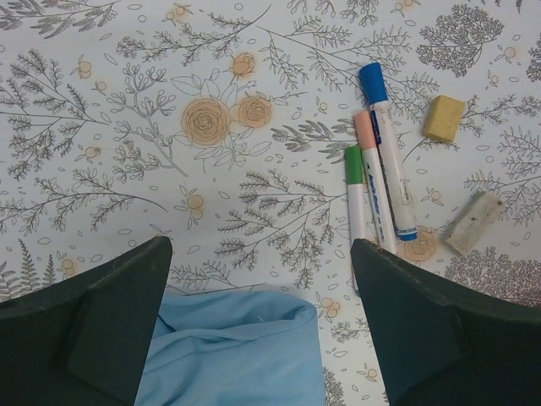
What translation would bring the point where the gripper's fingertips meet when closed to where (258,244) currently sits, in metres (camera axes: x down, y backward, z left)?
(0.013, -0.124, 0.003)

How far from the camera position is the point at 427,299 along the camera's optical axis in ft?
0.271

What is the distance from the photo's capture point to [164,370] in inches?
9.63

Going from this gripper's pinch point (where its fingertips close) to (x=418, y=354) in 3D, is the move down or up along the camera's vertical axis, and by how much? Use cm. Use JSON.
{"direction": "down", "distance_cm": 2.1}

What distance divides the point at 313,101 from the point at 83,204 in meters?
0.206

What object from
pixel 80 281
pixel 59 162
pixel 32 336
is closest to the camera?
pixel 32 336

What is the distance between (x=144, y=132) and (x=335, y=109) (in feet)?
0.514

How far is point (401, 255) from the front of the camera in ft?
0.905

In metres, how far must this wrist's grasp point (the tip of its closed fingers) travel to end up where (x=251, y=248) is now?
0.125

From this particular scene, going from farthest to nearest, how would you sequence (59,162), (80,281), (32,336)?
(59,162), (80,281), (32,336)

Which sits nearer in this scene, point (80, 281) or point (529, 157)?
point (80, 281)

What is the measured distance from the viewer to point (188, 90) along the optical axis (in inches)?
10.61

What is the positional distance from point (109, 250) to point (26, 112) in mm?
132

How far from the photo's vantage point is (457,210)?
0.906 ft

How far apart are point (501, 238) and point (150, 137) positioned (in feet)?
1.000

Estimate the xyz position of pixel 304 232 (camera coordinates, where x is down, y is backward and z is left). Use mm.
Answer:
(21, -274, -34)

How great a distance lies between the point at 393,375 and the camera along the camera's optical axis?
10.4cm

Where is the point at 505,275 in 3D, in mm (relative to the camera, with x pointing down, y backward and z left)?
(59, -278, -205)

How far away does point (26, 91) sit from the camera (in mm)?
267

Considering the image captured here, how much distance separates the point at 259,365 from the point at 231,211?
120 millimetres

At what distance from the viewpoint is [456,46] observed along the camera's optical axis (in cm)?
27.3

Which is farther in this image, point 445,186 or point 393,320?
point 445,186

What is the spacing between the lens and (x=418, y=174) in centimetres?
27.5

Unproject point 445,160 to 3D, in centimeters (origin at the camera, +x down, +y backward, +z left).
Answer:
(-3.8, -27.5, -15.1)

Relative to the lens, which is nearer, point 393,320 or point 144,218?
point 393,320

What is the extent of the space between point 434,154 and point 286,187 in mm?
126

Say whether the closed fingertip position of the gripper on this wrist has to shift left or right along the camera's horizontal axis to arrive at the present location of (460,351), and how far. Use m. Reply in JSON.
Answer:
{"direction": "right", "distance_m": 0.043}
